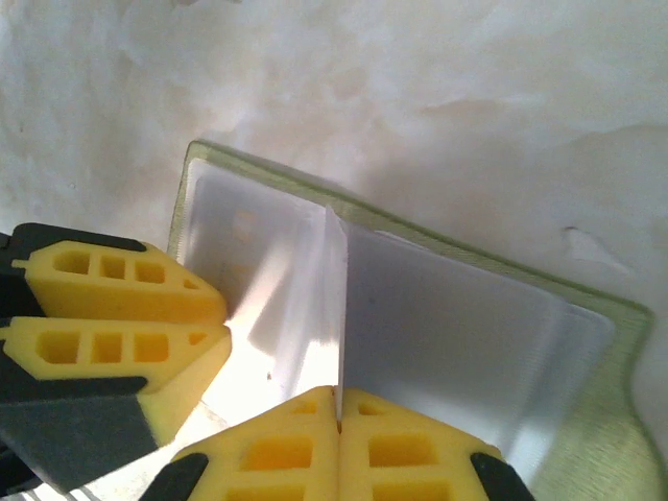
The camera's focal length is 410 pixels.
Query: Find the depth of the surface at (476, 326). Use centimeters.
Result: 11.0 cm
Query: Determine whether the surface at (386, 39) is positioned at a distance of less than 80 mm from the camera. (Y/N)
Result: N
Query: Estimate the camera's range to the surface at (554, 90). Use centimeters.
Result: 9.9 cm
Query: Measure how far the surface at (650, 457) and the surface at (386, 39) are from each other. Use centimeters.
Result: 12.7 cm
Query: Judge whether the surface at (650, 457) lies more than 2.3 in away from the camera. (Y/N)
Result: Y
